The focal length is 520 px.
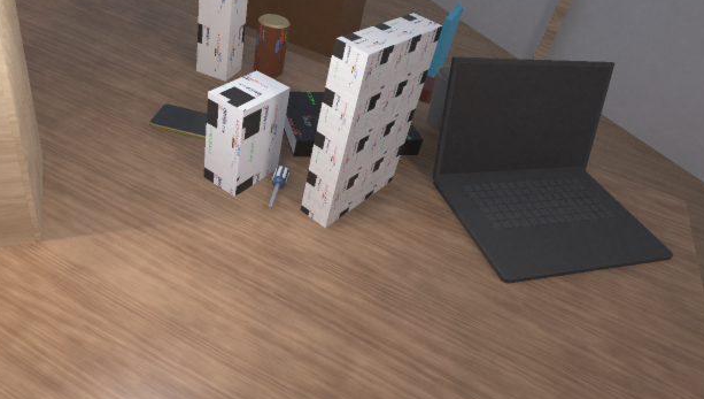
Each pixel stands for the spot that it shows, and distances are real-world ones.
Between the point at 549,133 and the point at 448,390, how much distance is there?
56.9cm

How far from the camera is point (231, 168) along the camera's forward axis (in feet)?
2.577

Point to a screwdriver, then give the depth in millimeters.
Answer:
(278, 182), 838 millimeters

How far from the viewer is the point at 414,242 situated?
0.825 metres

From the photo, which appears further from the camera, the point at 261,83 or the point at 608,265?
the point at 608,265

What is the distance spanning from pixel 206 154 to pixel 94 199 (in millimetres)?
173

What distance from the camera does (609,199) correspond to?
3.337 feet

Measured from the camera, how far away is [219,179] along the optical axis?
81.4 cm

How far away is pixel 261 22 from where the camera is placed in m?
1.056

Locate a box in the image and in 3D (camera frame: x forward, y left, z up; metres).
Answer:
[222,20], at (0.998, 0.256, 0.352)

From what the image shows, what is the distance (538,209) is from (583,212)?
3.61 inches

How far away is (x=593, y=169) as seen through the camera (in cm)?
111.6

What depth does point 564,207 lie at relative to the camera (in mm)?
963

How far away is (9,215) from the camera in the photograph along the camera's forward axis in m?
0.623

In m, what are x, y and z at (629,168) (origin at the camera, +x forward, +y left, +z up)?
(2.605, -1.340, 0.155)

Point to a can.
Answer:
(271, 45)

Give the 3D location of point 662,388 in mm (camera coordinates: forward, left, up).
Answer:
(716, -400, -243)

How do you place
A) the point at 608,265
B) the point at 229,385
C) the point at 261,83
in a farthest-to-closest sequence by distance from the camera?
the point at 608,265
the point at 261,83
the point at 229,385

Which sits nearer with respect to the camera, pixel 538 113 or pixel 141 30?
pixel 538 113

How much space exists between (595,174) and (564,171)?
0.090m
